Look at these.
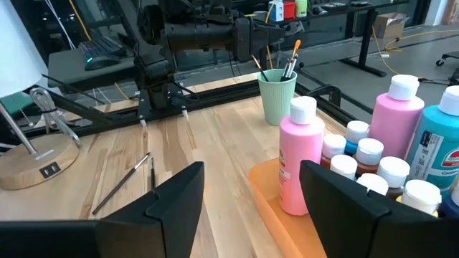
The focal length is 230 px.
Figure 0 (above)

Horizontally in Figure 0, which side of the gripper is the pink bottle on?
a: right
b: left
a
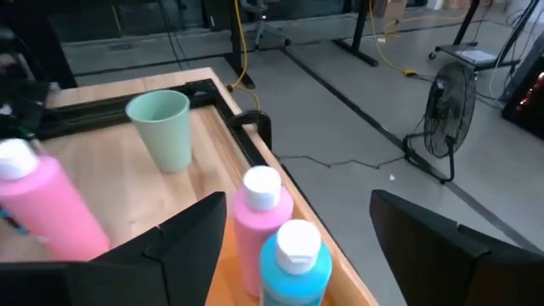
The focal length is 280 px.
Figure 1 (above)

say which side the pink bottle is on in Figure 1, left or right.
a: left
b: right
a
